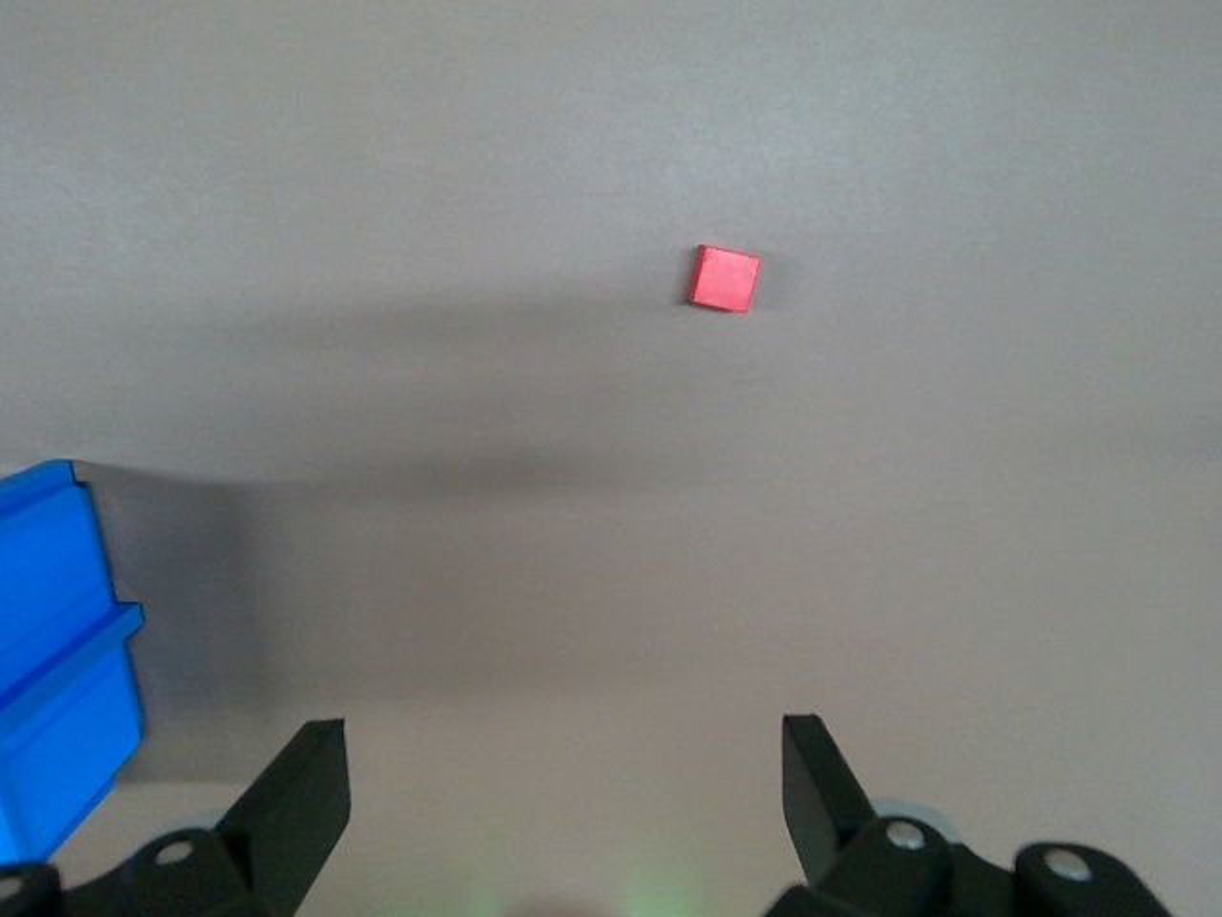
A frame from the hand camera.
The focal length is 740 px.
**What width must the gripper clear to close on the red cube (centimetres)? No need to be exact.**
4 cm

